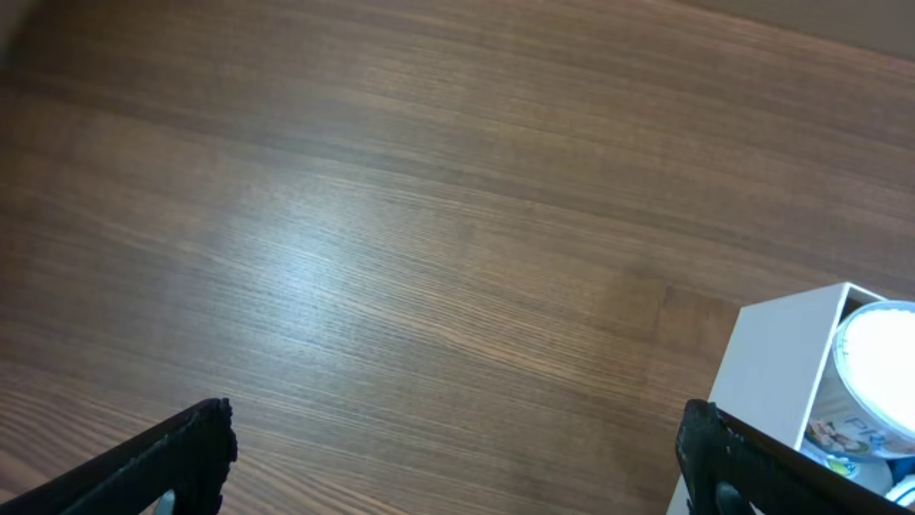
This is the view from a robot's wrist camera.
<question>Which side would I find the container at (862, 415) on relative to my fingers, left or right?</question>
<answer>right</answer>
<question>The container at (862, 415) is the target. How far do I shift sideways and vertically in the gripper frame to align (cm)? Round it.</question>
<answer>right by 22, down by 11</answer>
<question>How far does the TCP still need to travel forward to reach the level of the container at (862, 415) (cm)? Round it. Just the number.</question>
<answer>11</answer>
